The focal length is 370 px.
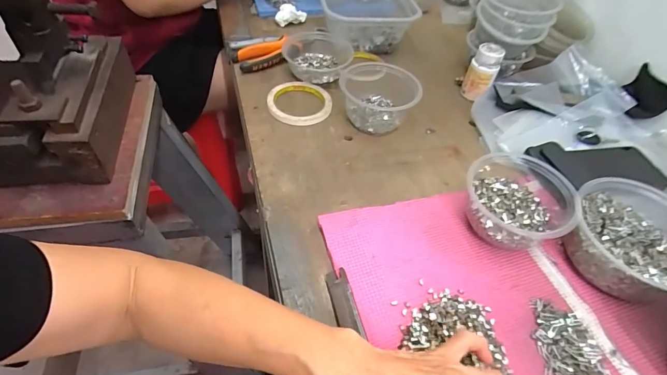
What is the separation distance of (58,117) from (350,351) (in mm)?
414

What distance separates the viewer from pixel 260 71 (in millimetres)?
612

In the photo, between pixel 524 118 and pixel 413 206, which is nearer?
pixel 413 206

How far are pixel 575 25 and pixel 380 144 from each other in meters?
0.407

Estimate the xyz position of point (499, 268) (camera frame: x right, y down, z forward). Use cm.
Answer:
(18.0, 8.8, 40.3)

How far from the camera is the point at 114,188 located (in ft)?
1.599

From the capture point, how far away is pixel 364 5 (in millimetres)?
764

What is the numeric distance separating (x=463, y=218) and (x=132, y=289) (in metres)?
0.352

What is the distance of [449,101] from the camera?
2.046 feet

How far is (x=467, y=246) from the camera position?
42.0cm

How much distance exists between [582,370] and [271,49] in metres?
0.594

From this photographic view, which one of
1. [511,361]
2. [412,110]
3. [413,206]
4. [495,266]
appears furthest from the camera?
[412,110]

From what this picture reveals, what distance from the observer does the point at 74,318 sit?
0.256 meters

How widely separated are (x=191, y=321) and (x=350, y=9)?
691 mm

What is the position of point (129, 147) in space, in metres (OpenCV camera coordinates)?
(-0.282, -0.056, 0.514)

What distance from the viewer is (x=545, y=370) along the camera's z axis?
0.338 m

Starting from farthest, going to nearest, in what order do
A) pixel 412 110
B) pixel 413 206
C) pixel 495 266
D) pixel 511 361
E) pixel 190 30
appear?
pixel 190 30 → pixel 412 110 → pixel 413 206 → pixel 495 266 → pixel 511 361

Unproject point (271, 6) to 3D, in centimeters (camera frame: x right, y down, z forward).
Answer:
(-12.5, -36.3, 74.7)

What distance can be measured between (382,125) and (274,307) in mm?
330

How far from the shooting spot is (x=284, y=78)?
23.74 inches

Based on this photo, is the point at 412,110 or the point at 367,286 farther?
the point at 412,110

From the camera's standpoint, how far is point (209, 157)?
3.759ft

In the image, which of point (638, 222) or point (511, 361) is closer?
point (511, 361)
